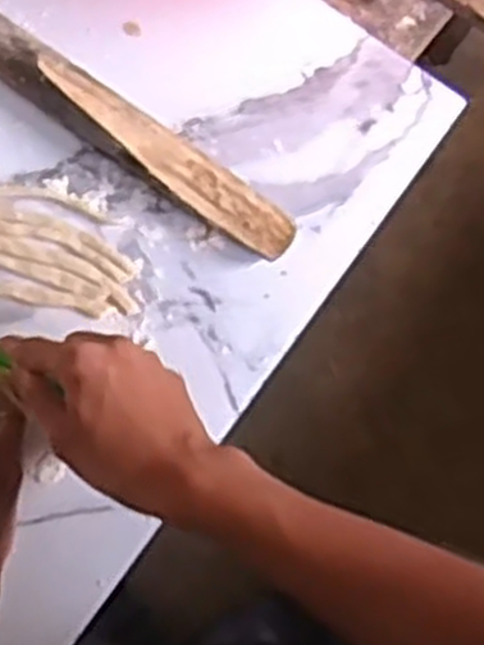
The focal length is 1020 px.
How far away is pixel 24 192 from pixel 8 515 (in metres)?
0.206

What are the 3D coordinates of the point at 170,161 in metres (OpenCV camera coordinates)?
(-0.046, -0.105, 0.657)

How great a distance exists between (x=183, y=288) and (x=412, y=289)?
956 mm

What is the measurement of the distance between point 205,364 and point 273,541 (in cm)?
18.8

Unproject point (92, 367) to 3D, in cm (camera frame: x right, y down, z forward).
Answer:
(-8.1, 2.4, 55.1)

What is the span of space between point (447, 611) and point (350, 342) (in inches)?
43.19

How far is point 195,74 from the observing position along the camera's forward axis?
70.0 centimetres

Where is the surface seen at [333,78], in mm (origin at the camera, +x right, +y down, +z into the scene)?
(65, -173, 715)

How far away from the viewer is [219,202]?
657 millimetres

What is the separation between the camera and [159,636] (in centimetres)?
126.7

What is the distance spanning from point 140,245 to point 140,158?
5.8 centimetres

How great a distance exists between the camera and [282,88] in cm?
70.7

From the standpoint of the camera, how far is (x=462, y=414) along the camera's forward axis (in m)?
1.592

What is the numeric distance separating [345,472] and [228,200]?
99.9 centimetres

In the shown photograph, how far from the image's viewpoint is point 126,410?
0.538 m

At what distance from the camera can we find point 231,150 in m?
0.688

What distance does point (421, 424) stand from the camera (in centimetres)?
157.9

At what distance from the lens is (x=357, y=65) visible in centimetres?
72.0
